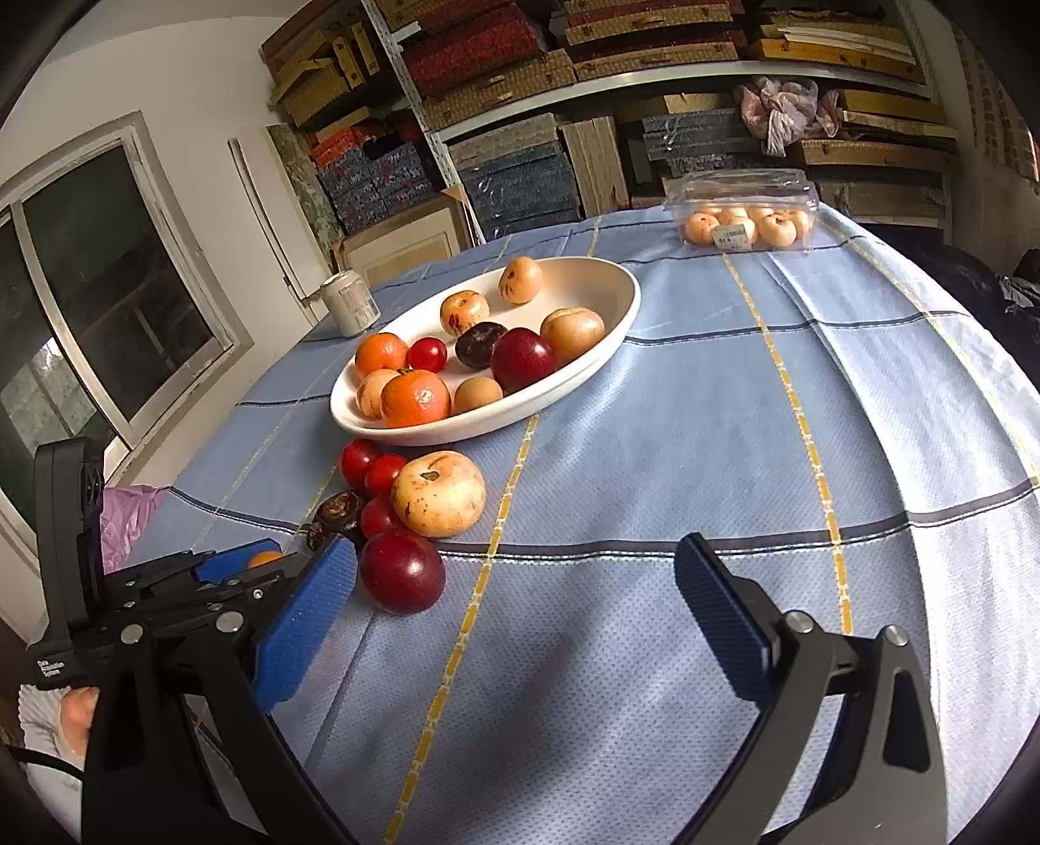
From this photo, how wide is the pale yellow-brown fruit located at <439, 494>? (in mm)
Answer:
45 mm
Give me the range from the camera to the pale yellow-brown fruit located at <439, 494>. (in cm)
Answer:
18.1 cm
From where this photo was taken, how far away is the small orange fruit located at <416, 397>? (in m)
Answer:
0.236 m
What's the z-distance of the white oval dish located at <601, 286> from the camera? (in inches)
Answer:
12.6 in
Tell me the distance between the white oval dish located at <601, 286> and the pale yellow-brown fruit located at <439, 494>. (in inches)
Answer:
9.1 in
